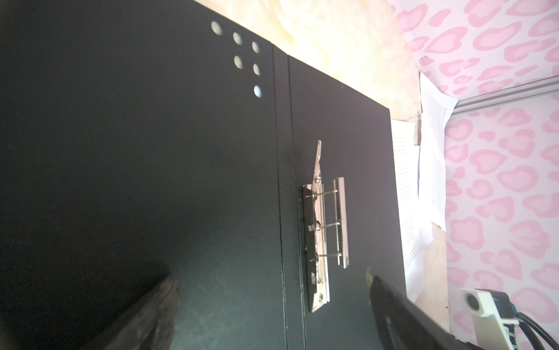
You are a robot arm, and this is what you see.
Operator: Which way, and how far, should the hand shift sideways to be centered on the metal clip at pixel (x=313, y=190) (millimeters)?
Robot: 36 mm right
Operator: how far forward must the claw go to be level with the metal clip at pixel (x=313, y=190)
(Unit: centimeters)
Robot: 7.7 cm
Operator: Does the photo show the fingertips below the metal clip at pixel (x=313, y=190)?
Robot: yes
